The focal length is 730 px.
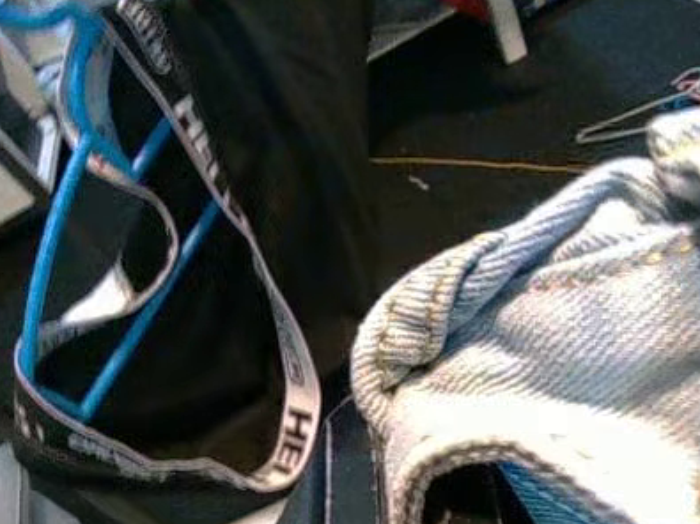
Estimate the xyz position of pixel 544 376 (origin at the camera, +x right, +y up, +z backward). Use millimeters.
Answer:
(22, -13, -81)

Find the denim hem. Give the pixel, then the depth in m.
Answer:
(555, 303), 0.082 m

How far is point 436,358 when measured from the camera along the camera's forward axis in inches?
3.41

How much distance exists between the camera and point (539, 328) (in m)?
0.082

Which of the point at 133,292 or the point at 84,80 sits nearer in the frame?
the point at 84,80

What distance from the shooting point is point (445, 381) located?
0.276 feet

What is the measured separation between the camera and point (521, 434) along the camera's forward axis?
75mm

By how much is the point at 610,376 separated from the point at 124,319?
371 millimetres

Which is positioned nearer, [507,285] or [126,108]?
[507,285]

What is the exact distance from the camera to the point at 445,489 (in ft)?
0.239

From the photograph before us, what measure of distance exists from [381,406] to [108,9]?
303mm

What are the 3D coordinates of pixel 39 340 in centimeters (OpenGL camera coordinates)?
(-17.1, -4.4, -39.5)

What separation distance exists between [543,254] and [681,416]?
0.023m

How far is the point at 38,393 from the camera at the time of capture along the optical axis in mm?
391

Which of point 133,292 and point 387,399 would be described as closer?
point 387,399

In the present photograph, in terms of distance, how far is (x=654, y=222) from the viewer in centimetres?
8.3

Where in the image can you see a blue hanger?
(188, 250)

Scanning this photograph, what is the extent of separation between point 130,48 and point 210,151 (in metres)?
0.061

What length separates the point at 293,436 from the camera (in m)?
0.480
